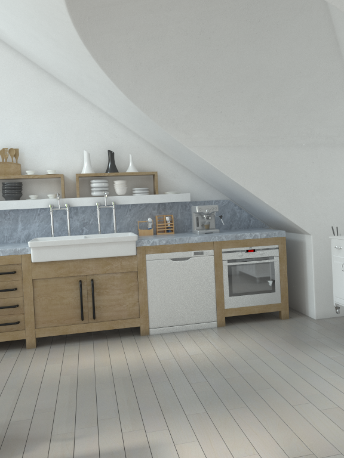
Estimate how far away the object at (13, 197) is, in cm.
572.4
